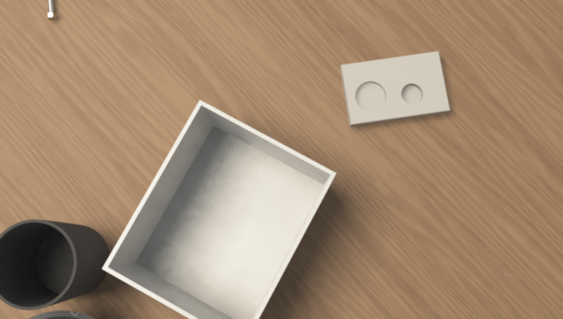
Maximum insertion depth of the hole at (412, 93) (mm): 6
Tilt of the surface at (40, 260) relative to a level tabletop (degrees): 0
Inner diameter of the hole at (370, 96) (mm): 23
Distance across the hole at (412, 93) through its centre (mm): 16
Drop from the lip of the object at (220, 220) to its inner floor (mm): 62
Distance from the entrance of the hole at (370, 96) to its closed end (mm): 3
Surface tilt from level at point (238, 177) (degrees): 0
